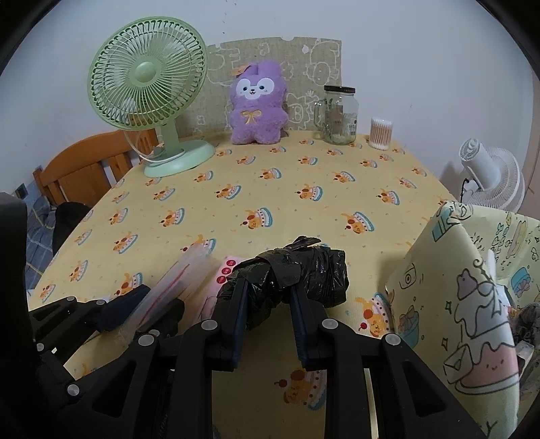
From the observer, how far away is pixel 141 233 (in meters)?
0.24

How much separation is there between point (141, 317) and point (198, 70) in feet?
1.23

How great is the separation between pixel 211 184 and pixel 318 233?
195 mm

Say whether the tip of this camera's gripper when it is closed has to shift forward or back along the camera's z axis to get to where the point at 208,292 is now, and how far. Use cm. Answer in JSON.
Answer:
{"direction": "forward", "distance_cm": 3.4}

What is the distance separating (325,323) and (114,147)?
0.79 metres

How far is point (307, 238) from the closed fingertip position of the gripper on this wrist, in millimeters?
50

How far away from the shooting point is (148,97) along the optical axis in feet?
0.80

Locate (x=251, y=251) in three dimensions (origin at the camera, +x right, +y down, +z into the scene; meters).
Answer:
(-0.017, 0.019, 0.206)

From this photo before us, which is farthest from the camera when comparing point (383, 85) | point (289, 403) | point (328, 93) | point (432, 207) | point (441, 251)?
point (383, 85)

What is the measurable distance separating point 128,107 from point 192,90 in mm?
118

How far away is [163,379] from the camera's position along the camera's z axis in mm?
60

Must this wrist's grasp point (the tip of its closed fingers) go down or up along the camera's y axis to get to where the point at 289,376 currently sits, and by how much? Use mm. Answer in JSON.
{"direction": "down", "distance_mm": 61}

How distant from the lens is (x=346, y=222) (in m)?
0.23

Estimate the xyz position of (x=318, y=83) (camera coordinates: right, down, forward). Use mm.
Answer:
(132, -392, 435)

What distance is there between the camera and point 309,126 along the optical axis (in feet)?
1.71

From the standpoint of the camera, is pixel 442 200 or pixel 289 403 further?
pixel 442 200

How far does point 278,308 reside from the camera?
0.16 m

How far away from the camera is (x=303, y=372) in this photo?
117 mm

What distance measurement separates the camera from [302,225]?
23.1cm

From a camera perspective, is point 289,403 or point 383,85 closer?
point 289,403

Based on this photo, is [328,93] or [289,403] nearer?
[289,403]

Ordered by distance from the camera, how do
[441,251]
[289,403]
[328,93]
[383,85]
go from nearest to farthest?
[441,251]
[289,403]
[328,93]
[383,85]

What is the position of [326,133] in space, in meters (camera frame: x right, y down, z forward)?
(0.135, -0.233, 0.436)

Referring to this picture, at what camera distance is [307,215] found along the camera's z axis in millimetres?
243

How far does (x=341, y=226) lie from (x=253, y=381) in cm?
17.9

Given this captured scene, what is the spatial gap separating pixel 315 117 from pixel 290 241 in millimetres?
366

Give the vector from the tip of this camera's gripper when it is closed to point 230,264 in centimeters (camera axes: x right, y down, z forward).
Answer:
(-3.7, -0.7, 5.9)
